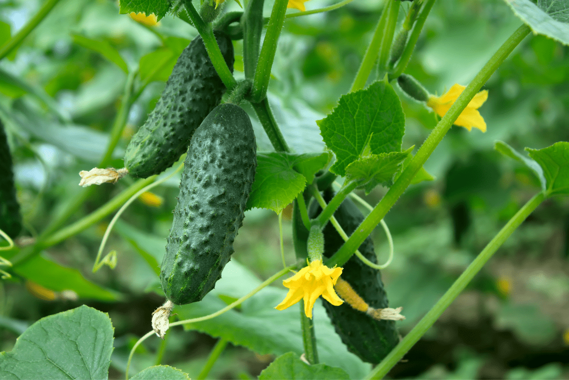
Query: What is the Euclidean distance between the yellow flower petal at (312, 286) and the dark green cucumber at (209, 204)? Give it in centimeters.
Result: 6.5 centimeters.
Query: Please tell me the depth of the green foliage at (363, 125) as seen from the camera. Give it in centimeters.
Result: 37.1 centimeters.
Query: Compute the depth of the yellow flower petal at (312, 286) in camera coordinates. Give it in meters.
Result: 0.363 meters.
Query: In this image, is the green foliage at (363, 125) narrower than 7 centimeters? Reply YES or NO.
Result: YES.
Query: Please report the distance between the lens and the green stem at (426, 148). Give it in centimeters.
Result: 38.3 centimeters.
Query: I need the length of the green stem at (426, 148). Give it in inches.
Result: 6.3 inches.
